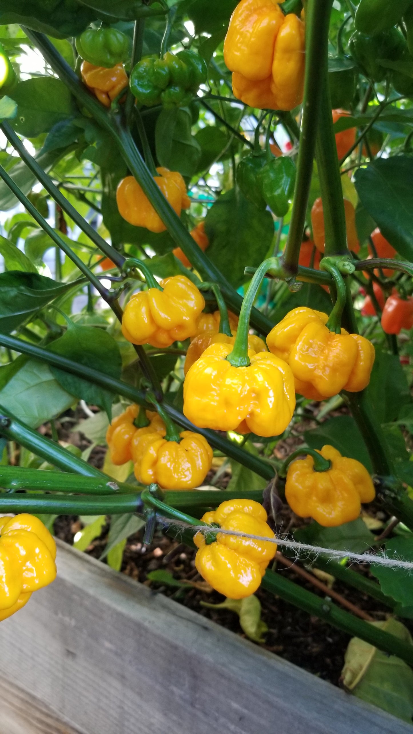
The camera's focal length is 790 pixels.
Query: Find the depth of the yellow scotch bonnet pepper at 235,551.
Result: 14.6 in from the camera.
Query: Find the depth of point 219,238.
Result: 20.0 in from the camera.
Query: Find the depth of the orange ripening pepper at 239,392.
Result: 12.4 in from the camera.
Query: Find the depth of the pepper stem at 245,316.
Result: 12.8 in from the camera.
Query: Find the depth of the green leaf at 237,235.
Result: 19.8 in from the camera.
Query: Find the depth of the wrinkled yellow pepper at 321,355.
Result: 13.8 in from the camera.
